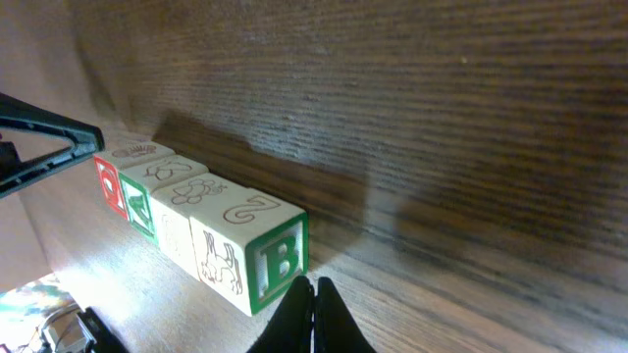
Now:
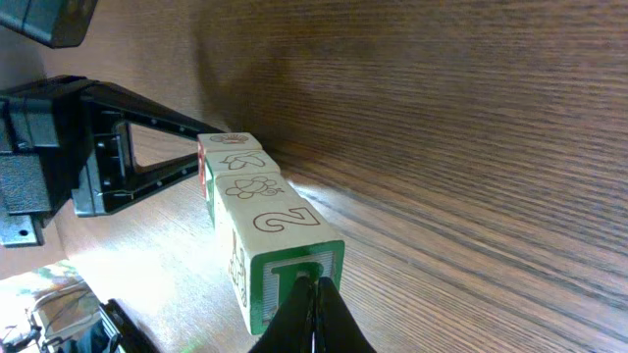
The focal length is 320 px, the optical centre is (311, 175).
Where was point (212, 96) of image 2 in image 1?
[102, 89]
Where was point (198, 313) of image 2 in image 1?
[144, 310]
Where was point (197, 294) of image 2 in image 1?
[139, 291]
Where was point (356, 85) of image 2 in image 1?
[187, 56]
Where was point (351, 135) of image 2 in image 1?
[195, 108]
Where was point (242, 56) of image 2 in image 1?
[111, 43]
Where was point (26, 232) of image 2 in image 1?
out of view
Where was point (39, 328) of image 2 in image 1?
[48, 345]
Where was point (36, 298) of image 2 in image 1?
[45, 316]
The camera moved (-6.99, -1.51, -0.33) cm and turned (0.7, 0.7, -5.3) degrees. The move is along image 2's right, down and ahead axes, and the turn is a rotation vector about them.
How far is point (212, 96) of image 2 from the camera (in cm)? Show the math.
Match in image 1: (102, 89)
Lens distortion: small
Corrected for the turn = (102, 89) rotated by (-0.7, -0.7, 5.3) degrees = (106, 73)
Disparity in x = 106 − 212 = -106 px
Pixels from centre = 106 − 311 = -205 px
Depth = (focal length × move right − pixels from centre × move ahead) / disparity = (320 × (-6.99) − (-205) × (-0.33)) / (-106) = (-2236.8 − 67.65) / (-106) = -2304.45 / (-106) = 21.7 cm
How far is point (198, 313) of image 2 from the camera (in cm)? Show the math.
Match in image 1: (144, 310)
Lens distortion: small
Corrected for the turn = (144, 310) rotated by (-0.7, -0.7, 5.3) degrees = (126, 299)
Disparity in x = 126 − 198 = -72 px
Pixels from centre = 126 − 311 = -185 px
Depth = (focal length × move right − pixels from centre × move ahead) / disparity = (320 × (-6.99) − (-185) × (-0.33)) / (-72) = (-2236.8 − 61.05) / (-72) = -2297.85 / (-72) = 31.9 cm
